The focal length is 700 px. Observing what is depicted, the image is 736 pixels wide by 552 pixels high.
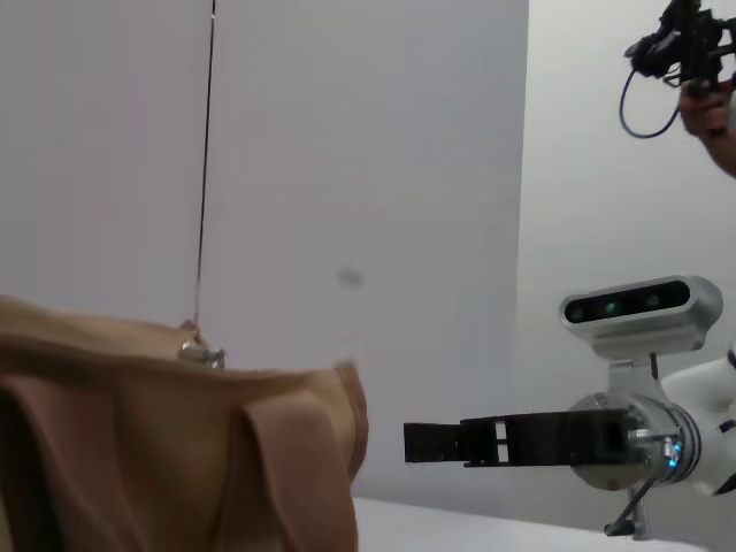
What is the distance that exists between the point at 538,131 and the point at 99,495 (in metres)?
1.755

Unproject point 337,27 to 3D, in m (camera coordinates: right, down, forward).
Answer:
(-0.030, -0.336, 0.938)

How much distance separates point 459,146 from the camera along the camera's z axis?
35.61 inches

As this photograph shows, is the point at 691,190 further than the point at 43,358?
Yes

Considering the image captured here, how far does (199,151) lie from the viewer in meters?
0.962

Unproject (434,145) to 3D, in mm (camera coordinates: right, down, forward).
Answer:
(96, -174, 911)

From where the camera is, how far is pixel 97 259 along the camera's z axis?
74.2 cm

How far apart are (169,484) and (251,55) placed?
31.79 inches

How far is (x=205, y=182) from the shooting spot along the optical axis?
982 mm

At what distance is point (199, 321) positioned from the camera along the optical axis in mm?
977

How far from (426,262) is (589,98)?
1.101 meters

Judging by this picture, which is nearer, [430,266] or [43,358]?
[43,358]

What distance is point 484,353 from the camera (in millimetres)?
894

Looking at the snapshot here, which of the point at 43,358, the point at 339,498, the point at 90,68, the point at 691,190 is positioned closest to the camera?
the point at 43,358

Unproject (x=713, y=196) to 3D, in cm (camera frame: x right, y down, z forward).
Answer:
(85.4, -20.1, 171.2)

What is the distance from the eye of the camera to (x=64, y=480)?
0.203 meters

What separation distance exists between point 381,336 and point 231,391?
635 millimetres

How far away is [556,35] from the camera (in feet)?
5.979

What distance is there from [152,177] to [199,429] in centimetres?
62.0

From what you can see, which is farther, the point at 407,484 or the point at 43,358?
the point at 407,484

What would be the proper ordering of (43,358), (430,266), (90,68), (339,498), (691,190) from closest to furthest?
(43,358)
(339,498)
(90,68)
(430,266)
(691,190)

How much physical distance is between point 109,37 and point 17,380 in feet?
2.055

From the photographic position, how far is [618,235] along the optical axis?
1.768 meters
